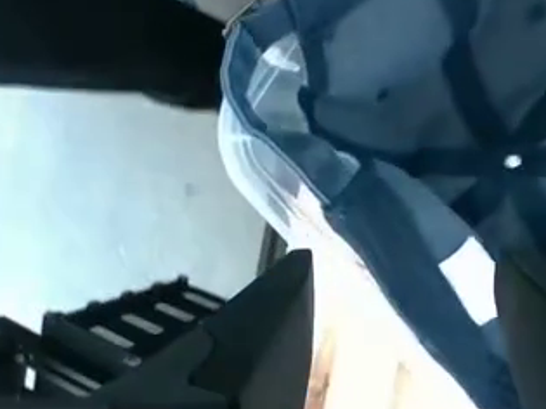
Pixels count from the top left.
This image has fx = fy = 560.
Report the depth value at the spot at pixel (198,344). around 7.2 centimeters
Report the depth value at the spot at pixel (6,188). around 209.4 centimeters
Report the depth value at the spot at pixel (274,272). around 9.5 centimeters
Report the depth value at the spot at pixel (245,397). around 6.4 centimeters
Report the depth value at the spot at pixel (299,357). around 9.1 centimeters
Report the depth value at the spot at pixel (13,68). around 66.4 centimeters
